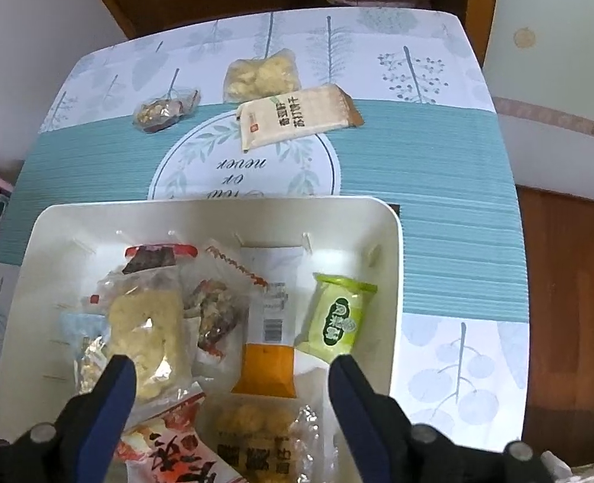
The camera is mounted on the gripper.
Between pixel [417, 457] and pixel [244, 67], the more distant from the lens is pixel [244, 67].
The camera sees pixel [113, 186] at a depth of 38.8 centimetres.
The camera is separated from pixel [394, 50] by 40.7 centimetres.
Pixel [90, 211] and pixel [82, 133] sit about 24.2 centimetres from each other.
